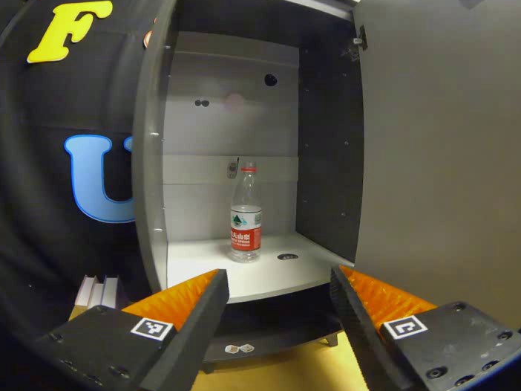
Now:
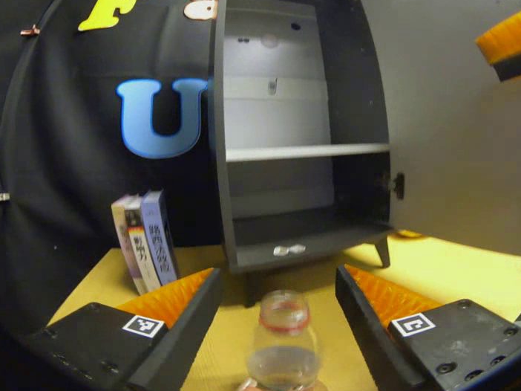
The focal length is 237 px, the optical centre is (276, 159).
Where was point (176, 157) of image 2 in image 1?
[128, 224]
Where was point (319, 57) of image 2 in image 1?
[294, 123]
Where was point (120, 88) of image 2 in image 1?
[68, 144]
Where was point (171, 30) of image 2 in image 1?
[125, 68]
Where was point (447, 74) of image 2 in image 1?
[441, 232]
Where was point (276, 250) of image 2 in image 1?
[227, 348]
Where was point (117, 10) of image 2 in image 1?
[69, 36]
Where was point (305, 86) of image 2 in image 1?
[272, 166]
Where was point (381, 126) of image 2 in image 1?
[347, 243]
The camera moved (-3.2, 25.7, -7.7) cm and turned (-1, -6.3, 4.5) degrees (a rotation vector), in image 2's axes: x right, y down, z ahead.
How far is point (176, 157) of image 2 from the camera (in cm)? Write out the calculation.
Match in image 1: (128, 224)
Lens distortion: too large to triangulate
Depth by eye ≈ 72.6 cm
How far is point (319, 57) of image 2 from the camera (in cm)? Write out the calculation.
Match in image 1: (294, 123)
Lens distortion: too large to triangulate
Depth by eye ≈ 73.0 cm
